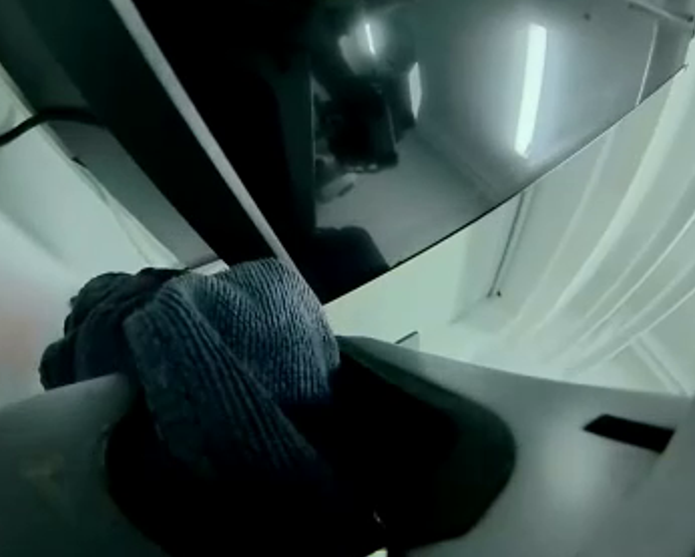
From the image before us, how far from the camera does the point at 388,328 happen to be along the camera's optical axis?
4.820 ft

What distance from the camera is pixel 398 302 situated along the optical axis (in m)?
1.280

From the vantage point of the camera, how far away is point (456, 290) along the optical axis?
155.9cm

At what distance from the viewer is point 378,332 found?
144.0 centimetres

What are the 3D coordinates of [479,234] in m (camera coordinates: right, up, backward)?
(0.530, 0.158, -1.202)

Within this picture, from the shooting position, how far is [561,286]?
164.1 cm

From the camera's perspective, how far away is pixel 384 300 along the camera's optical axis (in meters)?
1.200

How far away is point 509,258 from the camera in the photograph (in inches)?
62.84

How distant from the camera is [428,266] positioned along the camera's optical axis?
1.164 m

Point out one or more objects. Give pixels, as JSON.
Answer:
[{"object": "bunched dark blue cloth", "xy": [229, 358]}]

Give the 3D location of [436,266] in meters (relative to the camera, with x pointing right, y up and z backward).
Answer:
(0.348, 0.039, -1.206)
